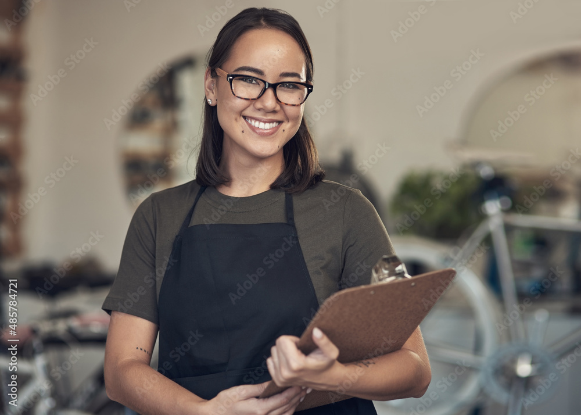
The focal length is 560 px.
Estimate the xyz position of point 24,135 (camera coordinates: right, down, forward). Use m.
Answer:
(-1.79, -0.48, 3.79)

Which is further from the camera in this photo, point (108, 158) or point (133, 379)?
point (108, 158)

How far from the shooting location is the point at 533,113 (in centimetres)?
360

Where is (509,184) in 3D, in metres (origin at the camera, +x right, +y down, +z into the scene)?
(1.08, -0.11, 2.77)

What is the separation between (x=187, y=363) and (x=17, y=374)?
1.43 m

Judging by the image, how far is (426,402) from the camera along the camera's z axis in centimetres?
299

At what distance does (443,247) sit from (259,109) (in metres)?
2.03

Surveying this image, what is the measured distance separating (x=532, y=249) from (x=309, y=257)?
2.68m

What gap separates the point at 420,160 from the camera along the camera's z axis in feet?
12.5

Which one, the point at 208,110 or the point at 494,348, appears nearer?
the point at 208,110

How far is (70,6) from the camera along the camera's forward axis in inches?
158

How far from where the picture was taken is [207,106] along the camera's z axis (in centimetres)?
132

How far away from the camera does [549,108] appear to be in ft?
11.8

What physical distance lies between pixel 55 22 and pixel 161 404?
144 inches

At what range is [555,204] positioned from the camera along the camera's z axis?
359 centimetres

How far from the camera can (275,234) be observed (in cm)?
116

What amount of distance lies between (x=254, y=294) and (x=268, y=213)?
0.58ft

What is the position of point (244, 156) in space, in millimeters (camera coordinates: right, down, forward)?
(-100, -112, 1238)

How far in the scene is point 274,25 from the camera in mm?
1147

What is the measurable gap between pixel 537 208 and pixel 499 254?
3.35ft

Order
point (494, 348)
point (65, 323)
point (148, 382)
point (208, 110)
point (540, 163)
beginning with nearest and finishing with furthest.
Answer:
point (148, 382), point (208, 110), point (65, 323), point (494, 348), point (540, 163)

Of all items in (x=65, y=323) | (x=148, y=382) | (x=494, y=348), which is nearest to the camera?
(x=148, y=382)

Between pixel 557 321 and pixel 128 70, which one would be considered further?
pixel 128 70
